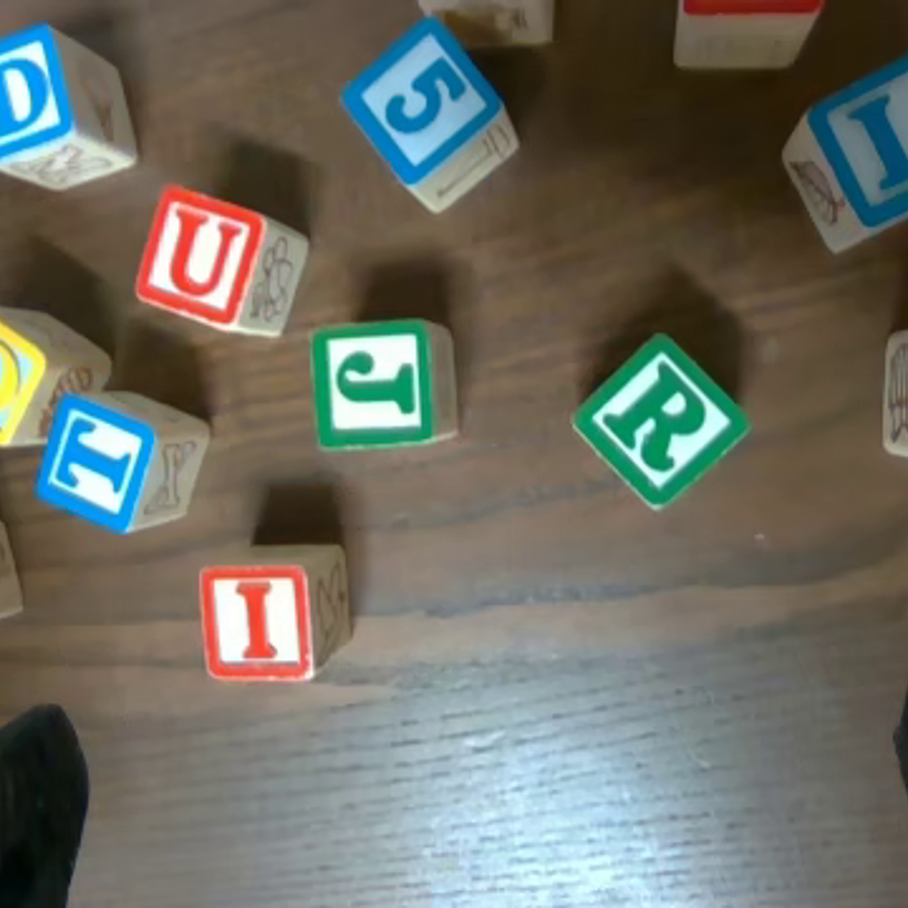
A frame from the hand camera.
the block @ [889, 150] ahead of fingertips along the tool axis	4.5 inches
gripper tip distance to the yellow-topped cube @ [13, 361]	7.2 inches
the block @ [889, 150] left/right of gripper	Right
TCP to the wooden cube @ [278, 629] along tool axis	3.9 inches
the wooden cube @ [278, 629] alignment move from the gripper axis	Left: 1.9 inches, down: 2.3 inches
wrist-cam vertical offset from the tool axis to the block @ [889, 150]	Up: 2.3 inches
